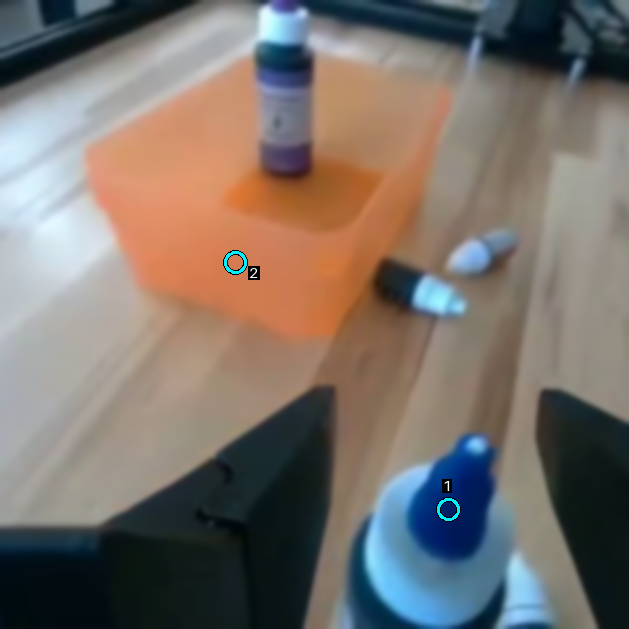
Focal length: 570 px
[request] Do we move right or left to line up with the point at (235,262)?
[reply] Left
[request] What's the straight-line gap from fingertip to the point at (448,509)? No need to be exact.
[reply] 2 cm
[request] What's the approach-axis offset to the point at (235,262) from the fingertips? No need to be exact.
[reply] 14 cm
